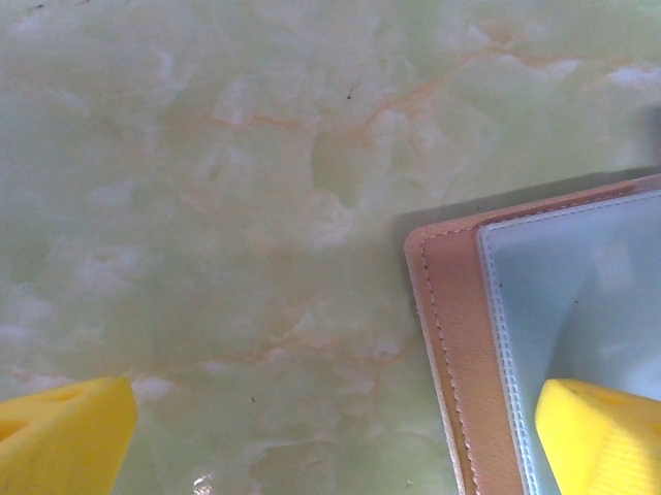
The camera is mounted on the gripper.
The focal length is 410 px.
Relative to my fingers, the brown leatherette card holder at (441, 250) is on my right.
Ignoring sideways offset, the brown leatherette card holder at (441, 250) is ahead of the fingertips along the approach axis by 2.1 centimetres.
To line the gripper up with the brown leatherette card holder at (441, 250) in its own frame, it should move 2.6 centimetres right and 2.2 centimetres up.
